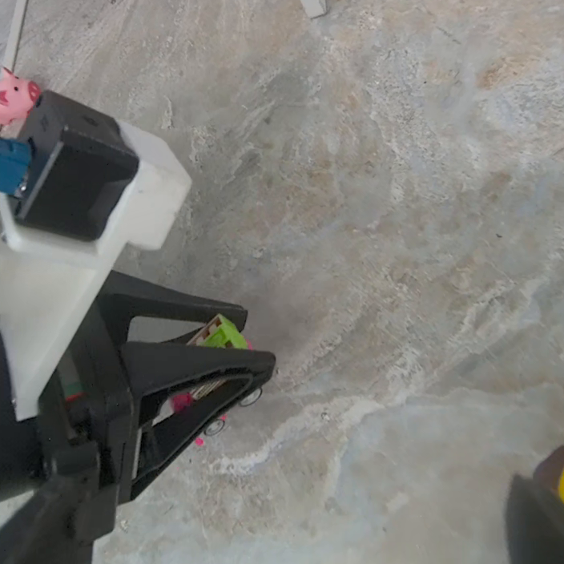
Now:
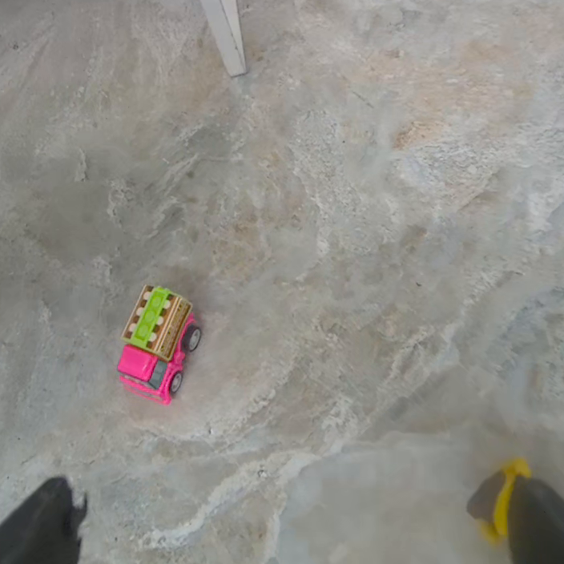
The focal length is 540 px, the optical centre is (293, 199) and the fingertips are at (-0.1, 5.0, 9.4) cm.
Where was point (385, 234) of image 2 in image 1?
[465, 181]
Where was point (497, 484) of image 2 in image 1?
out of view
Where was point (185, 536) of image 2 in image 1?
[251, 466]
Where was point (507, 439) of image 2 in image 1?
out of view
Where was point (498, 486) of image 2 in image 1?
out of view
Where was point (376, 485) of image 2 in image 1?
[440, 439]
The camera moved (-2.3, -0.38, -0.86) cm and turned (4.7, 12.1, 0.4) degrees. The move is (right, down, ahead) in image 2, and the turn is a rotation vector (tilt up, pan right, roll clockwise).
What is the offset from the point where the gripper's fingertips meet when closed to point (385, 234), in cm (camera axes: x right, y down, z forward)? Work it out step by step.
Same point in image 1: (465, 181)
Lens distortion: small
Corrected for the turn = (465, 181) rotated by (-4.7, -12.1, -0.4) degrees = (346, 225)
Shift in x = 346 − 385 = -39 px
Pixels from centre = 346 − 293 = 53 px
Depth = (focal length × move right − pixels from centre × move ahead) / shift = (540 × (-2.3) − 53 × (-0.86)) / (-39) = (-1242 − (-45.58)) / (-39) = -1196.42 / (-39) = 30.7 cm
Right of the camera = (x − centre x) × depth / focal length = (385 − 293) × 30.7 / 540 = 5.2 cm
Down from the camera = (y − centre y) × depth / focal length = (234 − 199) × 30.7 / 540 = 2.0 cm
From the fingertips = (right, down, depth) − fingertips = (5.2, 2.0, 30.7) − (-0.1, 5.0, 9.4) = (5.3, -3.0, 21.3) cm
Between the fingers? no
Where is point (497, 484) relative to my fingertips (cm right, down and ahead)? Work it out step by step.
Same point in image 1: out of view, so can't triangulate
Depth by eye ≈ 23.6 cm
Right of the camera ≈ 9.0 cm
Down from the camera ≈ 11.7 cm
From the fingertips = (right, down, depth) − fingertips = (9.0, 11.7, 23.6) − (-0.1, 5.0, 9.4) = (9.1, 6.7, 14.2) cm
Between the fingers? no
